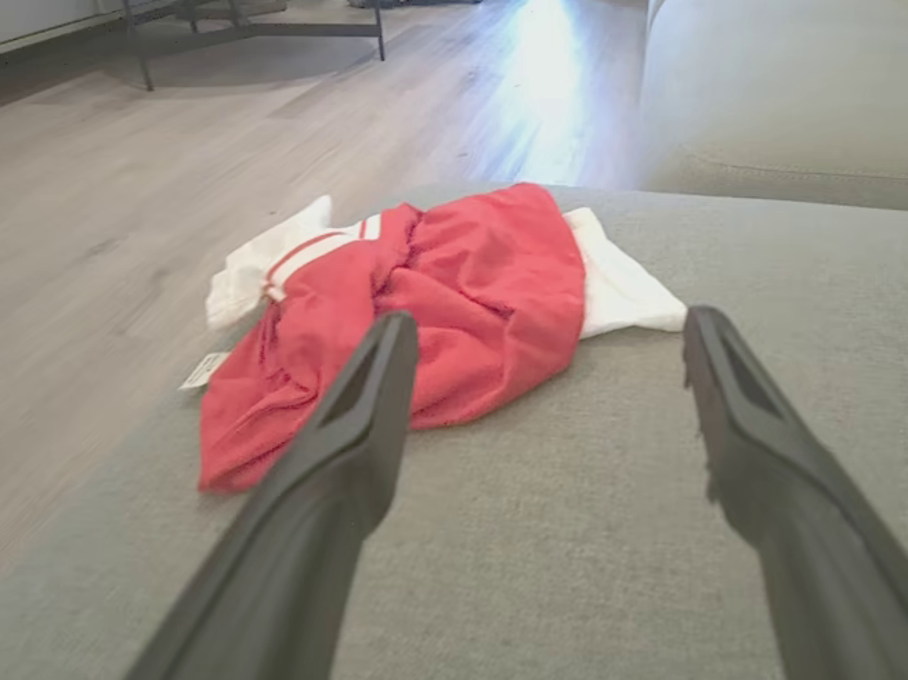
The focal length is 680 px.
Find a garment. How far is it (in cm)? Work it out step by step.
Position in the image: (469, 264)
Edges: (226, 361), (581, 252)
Size in pixels = √((581 - 226)² + (361 - 252)²) = 371 px
True size ≈ 19.6 cm
Depth = focal length × true size / size in pixels = 680 × 19.6 / 371 = 35.9 cm
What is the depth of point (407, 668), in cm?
21.5
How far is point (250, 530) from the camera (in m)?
0.07
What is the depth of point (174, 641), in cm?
5.6
